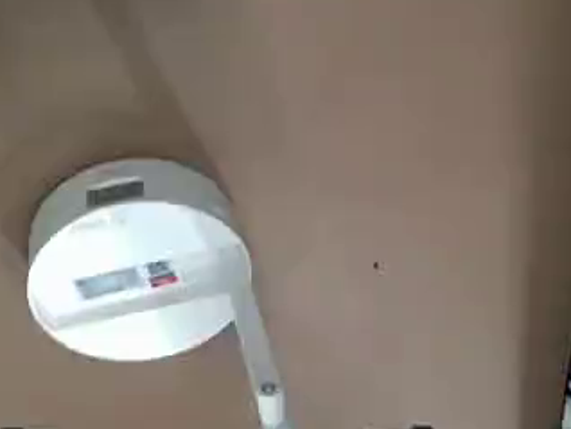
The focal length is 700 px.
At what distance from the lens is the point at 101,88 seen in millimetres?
326

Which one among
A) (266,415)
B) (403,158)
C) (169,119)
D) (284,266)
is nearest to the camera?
(266,415)

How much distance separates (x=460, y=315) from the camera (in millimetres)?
499

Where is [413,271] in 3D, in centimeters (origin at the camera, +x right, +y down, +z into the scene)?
(8.4, 3.8, 45.8)

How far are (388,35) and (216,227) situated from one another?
0.417 ft

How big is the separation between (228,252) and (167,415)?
0.652 ft

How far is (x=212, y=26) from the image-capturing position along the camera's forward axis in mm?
319

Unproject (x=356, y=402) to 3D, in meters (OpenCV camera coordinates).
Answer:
(0.055, 0.147, 0.541)

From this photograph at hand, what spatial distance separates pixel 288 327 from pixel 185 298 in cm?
10.8

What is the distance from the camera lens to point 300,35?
332 millimetres

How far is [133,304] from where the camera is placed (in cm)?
37.7

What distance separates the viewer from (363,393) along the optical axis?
1.758 ft

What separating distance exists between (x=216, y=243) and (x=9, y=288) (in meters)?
0.130

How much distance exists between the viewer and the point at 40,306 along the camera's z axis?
35.6 centimetres

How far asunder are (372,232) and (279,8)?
0.522ft

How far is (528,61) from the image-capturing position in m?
0.372

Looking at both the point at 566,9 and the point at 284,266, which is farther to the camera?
the point at 284,266

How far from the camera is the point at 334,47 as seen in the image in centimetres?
34.1

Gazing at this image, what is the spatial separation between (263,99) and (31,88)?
111mm

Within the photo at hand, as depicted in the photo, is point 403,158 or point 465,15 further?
point 403,158

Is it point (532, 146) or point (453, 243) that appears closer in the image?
point (532, 146)

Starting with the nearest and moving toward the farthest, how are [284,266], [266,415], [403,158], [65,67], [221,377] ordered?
[266,415] < [65,67] < [403,158] < [284,266] < [221,377]

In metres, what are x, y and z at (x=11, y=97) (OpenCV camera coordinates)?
(-0.127, -0.054, 0.319)
